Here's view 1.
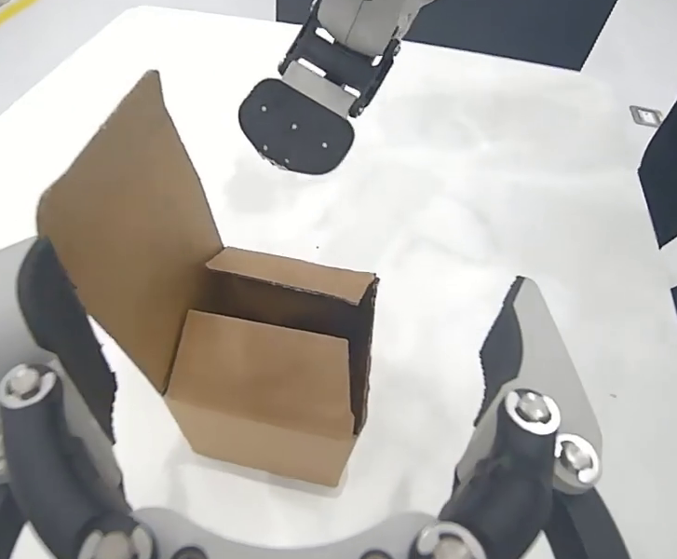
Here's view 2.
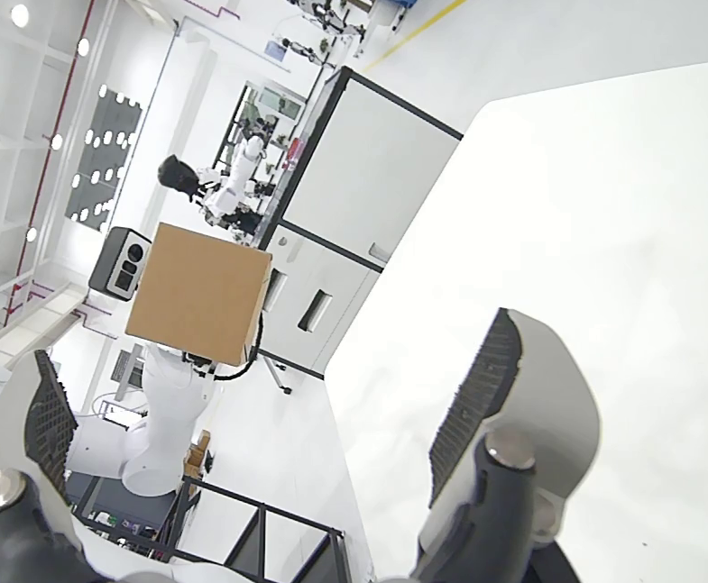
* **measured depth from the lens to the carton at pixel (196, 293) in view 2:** 277 mm
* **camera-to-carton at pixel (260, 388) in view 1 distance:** 185 mm
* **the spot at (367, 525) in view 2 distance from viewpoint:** 536 mm
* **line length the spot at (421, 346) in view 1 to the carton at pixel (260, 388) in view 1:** 140 mm
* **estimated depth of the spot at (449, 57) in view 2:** 3418 mm
